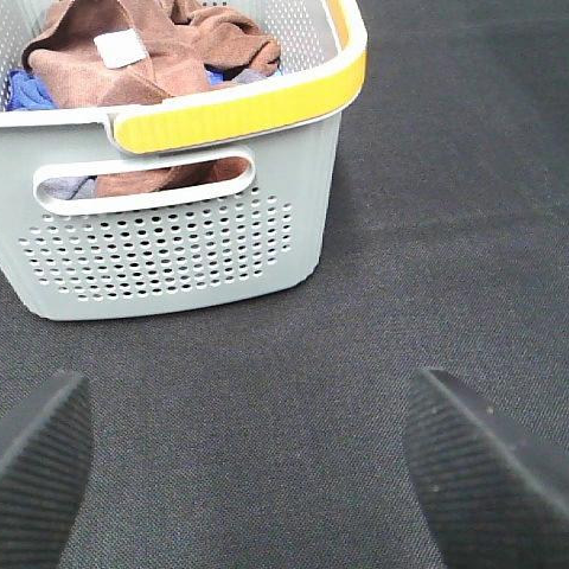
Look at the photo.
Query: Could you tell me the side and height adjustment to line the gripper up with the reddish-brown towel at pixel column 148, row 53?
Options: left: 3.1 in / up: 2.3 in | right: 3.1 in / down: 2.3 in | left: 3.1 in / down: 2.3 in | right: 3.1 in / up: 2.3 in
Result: left: 3.1 in / up: 2.3 in
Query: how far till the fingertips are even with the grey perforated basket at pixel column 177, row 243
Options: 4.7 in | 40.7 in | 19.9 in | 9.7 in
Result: 9.7 in
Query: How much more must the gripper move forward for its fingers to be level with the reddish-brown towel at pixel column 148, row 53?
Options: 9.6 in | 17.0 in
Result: 17.0 in
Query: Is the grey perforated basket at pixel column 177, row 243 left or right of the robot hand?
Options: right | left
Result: left
